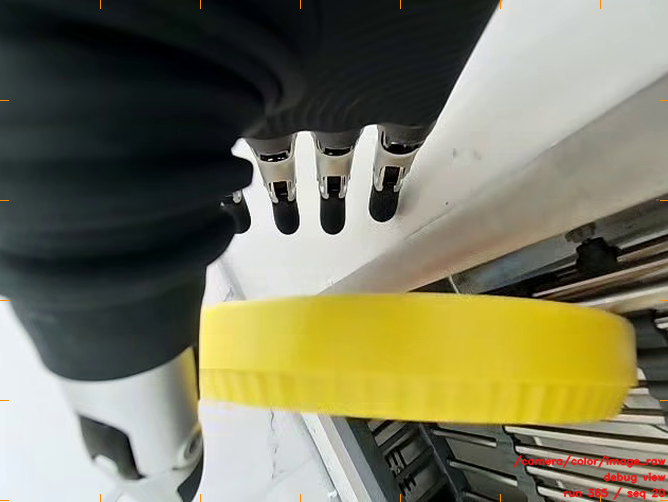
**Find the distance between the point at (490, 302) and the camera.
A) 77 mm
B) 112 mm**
B

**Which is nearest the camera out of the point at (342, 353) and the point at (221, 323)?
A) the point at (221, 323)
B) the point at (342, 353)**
B

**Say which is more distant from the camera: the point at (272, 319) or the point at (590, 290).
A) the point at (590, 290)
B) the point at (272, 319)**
A

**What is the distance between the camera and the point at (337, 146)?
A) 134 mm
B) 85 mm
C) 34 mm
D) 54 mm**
A

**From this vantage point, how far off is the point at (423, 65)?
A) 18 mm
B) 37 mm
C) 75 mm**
C

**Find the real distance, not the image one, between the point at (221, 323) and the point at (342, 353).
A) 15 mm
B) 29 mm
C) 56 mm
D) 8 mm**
C

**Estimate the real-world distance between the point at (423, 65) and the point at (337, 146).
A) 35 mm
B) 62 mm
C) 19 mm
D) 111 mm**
B

